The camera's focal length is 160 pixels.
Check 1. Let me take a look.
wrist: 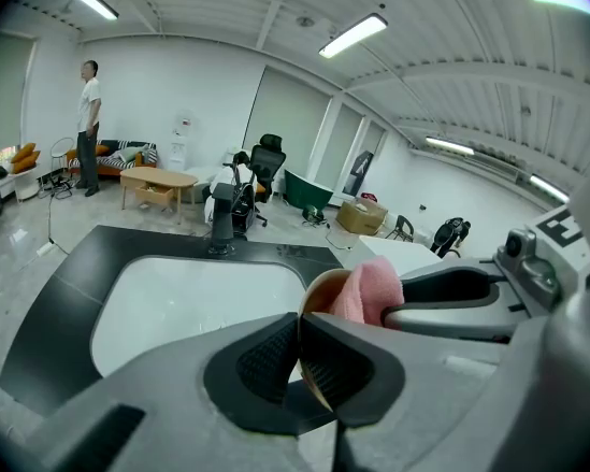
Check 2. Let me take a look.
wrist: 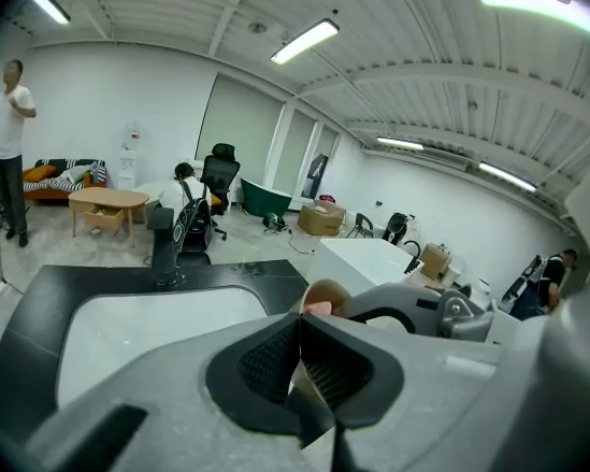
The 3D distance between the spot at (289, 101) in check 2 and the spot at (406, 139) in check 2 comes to 2.85 meters.
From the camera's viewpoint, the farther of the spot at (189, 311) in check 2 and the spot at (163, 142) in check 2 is the spot at (163, 142) in check 2.
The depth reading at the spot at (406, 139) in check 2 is 3.04 meters.
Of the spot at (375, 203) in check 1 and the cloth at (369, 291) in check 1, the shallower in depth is the cloth at (369, 291) in check 1.
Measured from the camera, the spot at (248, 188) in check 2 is 2.93 meters away.
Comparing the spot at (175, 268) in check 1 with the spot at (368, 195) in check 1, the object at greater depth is the spot at (368, 195) in check 1.
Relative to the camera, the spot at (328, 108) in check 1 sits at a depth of 2.93 meters.
